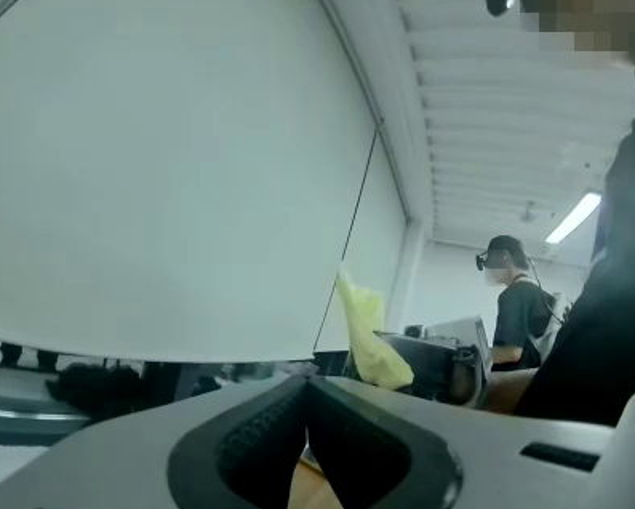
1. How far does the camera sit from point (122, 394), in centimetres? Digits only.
60.1
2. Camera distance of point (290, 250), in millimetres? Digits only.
1053
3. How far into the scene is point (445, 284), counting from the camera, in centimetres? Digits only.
379.6
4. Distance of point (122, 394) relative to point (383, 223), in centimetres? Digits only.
220.8
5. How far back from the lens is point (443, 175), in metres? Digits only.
2.634
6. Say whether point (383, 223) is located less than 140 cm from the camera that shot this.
no
